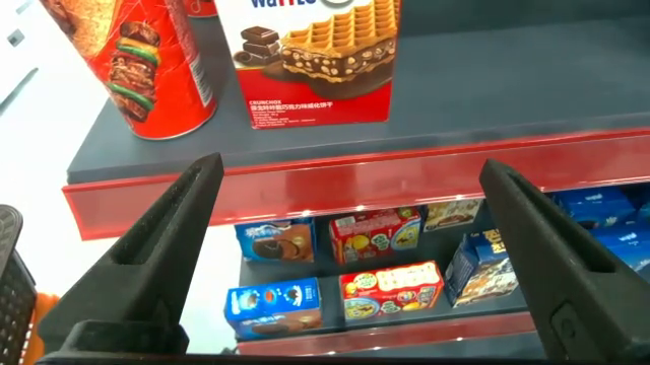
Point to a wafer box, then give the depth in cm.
(316, 56), 18cm

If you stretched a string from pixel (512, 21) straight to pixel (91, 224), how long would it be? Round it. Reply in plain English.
The vector from pixel (512, 21) to pixel (91, 224) has a length of 39cm.

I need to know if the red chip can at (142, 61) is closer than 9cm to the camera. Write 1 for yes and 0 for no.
0

